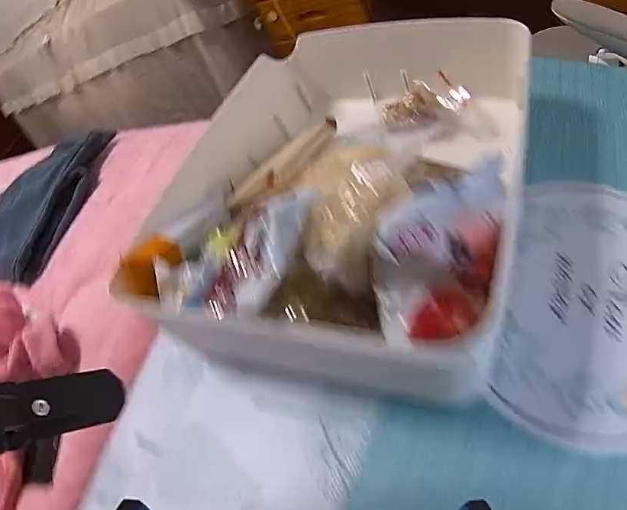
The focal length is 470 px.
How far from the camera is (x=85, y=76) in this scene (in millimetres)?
1595

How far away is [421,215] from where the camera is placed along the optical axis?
0.656ft

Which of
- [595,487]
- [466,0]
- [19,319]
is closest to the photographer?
[595,487]

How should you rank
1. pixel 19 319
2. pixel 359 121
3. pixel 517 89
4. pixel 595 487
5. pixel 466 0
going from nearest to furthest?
pixel 595 487 → pixel 517 89 → pixel 359 121 → pixel 19 319 → pixel 466 0

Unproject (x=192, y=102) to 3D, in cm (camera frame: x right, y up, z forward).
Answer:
(-40.7, 55.4, 154.9)

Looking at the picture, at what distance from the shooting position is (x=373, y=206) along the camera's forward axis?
22.2 centimetres

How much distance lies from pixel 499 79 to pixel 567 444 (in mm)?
317

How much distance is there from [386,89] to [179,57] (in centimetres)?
118.7

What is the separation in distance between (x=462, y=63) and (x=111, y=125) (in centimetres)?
171.8

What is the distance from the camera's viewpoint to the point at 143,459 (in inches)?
11.90

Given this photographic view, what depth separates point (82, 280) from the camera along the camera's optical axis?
71.9 centimetres

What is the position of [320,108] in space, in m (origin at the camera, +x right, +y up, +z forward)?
(0.008, 0.159, 0.488)

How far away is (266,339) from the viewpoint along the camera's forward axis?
24.6 centimetres

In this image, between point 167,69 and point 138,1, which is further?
point 167,69

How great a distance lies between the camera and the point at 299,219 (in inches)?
9.64

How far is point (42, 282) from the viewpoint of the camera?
78.1cm

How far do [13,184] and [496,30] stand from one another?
104.1 centimetres

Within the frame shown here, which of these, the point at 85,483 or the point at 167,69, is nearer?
the point at 85,483

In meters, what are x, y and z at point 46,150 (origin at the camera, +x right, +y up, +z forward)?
(-0.754, 0.351, 1.187)

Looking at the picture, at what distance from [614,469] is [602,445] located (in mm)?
16

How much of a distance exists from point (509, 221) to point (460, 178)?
3.1 cm

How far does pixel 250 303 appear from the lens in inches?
8.87

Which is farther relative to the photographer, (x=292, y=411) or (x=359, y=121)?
(x=359, y=121)
